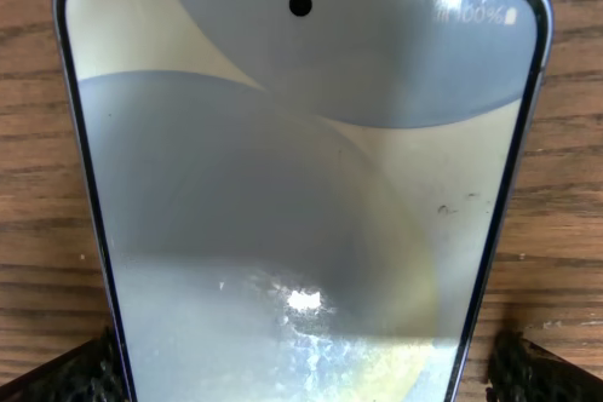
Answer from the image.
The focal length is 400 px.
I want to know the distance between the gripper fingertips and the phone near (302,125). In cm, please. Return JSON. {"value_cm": 5.6}
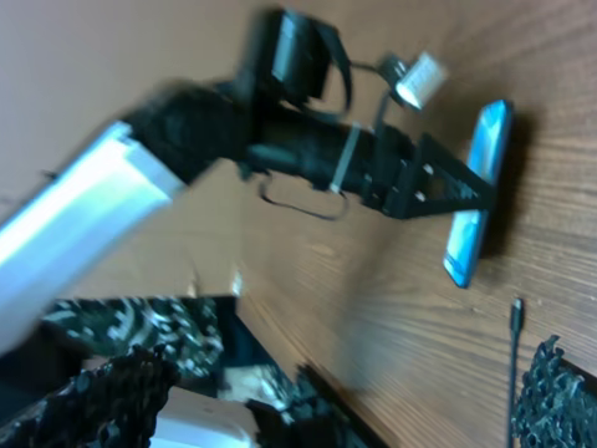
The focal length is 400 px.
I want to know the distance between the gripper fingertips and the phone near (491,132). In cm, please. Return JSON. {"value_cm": 29.2}
